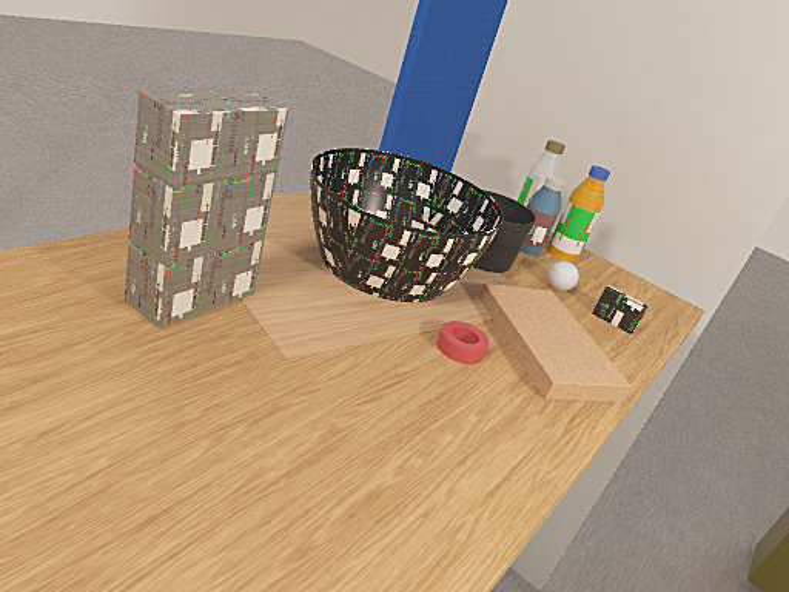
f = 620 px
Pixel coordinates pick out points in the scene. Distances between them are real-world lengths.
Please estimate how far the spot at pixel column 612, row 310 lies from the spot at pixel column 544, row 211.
19 cm
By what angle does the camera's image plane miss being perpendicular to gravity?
61°
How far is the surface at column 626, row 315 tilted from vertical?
0°
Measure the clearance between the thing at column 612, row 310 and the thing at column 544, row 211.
15 cm
